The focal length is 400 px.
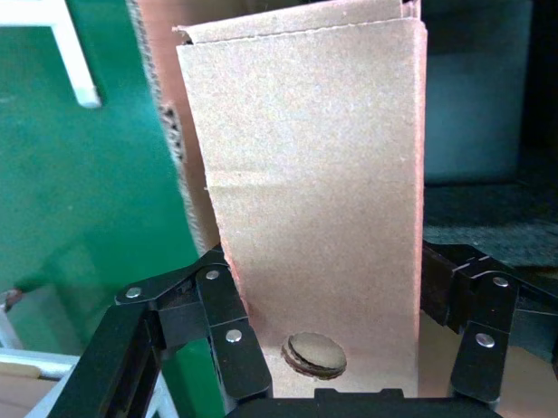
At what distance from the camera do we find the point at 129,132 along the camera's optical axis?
115.9 cm

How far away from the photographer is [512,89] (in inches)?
14.05

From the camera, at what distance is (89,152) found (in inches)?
48.71

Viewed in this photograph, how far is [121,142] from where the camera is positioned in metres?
1.185

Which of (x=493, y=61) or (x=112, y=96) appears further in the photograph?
(x=112, y=96)

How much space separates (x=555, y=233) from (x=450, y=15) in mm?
213

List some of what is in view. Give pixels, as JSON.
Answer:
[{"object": "small box", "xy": [319, 190]}]

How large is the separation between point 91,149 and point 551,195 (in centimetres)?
121.3

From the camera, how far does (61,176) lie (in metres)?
1.323

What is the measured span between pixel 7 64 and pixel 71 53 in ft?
0.776

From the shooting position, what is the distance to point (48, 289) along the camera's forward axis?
1677 millimetres

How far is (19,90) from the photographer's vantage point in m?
1.192

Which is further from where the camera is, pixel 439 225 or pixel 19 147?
pixel 19 147

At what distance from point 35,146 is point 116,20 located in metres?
0.538

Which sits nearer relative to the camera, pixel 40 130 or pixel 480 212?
pixel 480 212

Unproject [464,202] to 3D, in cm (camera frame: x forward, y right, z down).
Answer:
(37.8, 18.4, -0.7)

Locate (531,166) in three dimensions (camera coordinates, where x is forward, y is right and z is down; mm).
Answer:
(410, 275, -46)

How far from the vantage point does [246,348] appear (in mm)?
91
